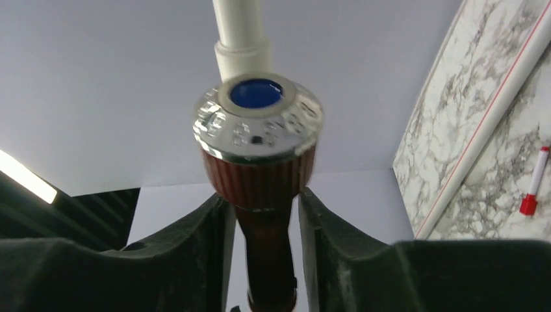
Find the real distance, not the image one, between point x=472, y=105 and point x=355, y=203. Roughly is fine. 51 cm.
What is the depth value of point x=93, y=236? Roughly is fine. 236 cm.
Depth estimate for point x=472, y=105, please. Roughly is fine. 53 cm.
